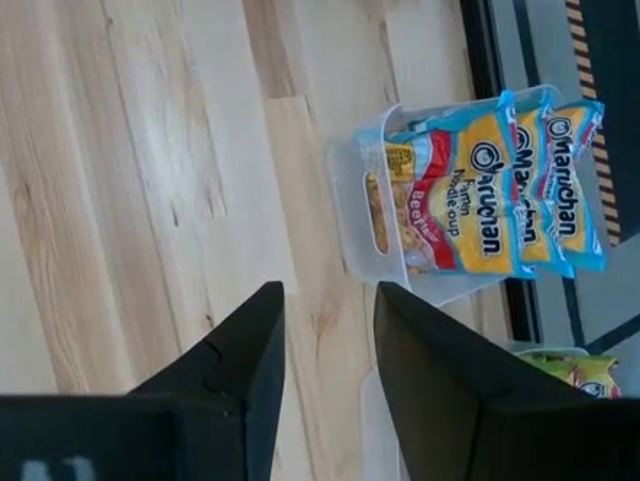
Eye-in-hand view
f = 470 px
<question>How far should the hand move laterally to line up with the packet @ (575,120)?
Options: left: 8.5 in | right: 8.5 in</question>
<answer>right: 8.5 in</answer>
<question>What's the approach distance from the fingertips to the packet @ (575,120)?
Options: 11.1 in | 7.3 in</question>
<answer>11.1 in</answer>
